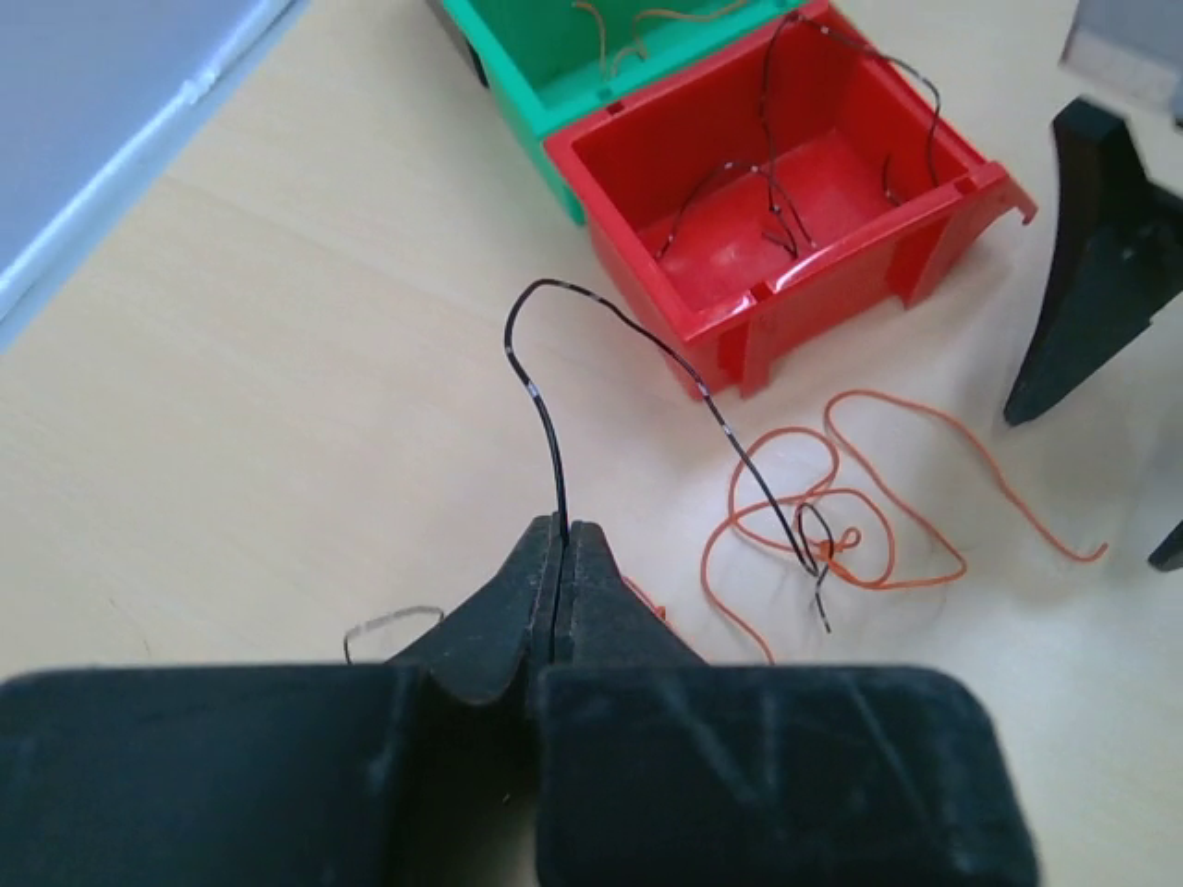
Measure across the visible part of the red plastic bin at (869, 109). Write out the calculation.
Real size ≈ 13.0 cm
Edge pixels: (719, 52), (861, 312)
Apparent size = √((861 − 719)² + (312 − 52)²) = 296 px
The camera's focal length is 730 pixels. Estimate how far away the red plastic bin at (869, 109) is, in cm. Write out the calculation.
Distance = focal length × real size ÷ apparent size = 730 × 13.0 ÷ 296 = 32.1 cm
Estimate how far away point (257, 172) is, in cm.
43.0
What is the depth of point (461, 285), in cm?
38.0
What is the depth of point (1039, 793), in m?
0.261
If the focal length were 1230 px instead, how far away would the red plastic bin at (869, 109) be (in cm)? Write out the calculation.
Distance = focal length × real size ÷ apparent size = 1230 × 13.0 ÷ 296 = 54.0 cm
